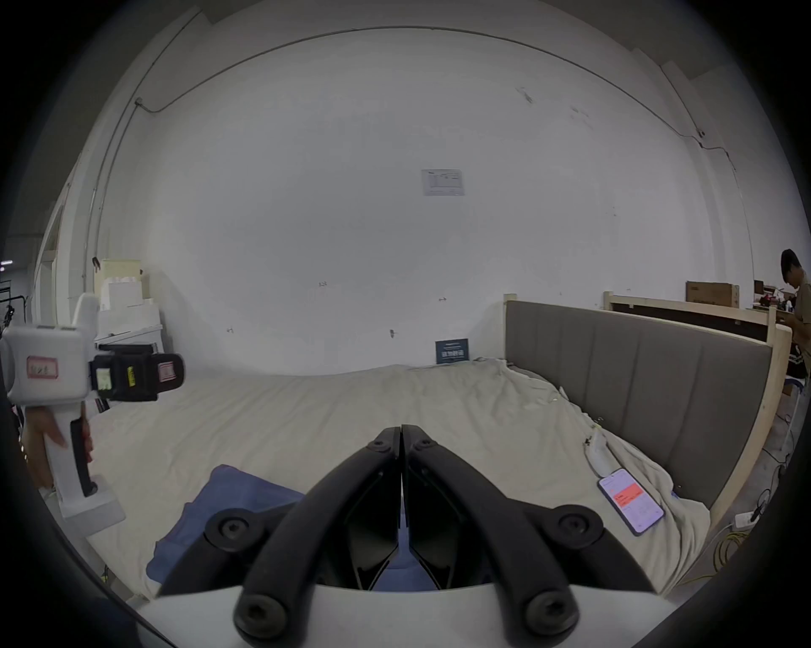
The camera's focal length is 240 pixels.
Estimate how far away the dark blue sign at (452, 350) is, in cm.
130.5
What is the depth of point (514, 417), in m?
0.61
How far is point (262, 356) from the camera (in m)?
1.22
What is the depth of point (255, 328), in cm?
119.5
